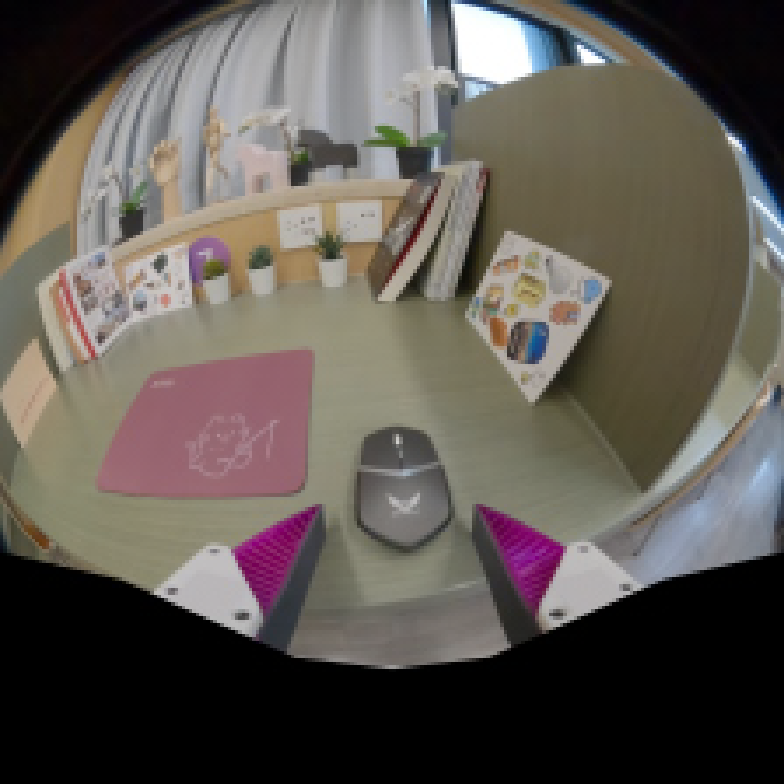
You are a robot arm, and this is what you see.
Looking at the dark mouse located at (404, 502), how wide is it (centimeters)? 5.8 cm
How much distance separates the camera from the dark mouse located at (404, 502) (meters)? 0.183 m
